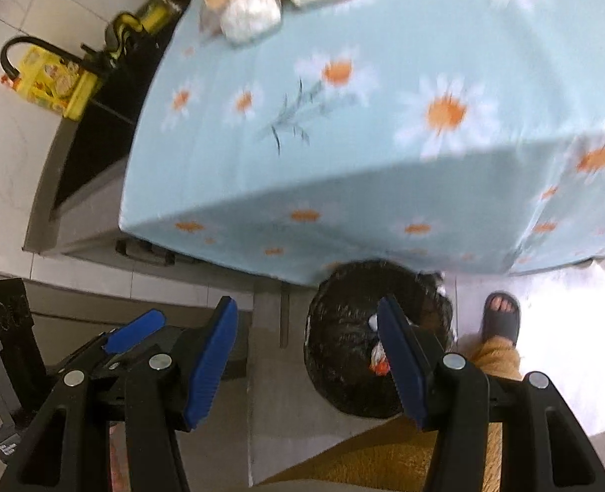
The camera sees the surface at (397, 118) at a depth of 143 mm.
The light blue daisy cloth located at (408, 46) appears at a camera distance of 147 mm.
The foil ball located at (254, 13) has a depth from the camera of 191 mm.
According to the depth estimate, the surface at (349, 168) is 153 mm from the camera.
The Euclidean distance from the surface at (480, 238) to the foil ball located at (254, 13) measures 285 mm.
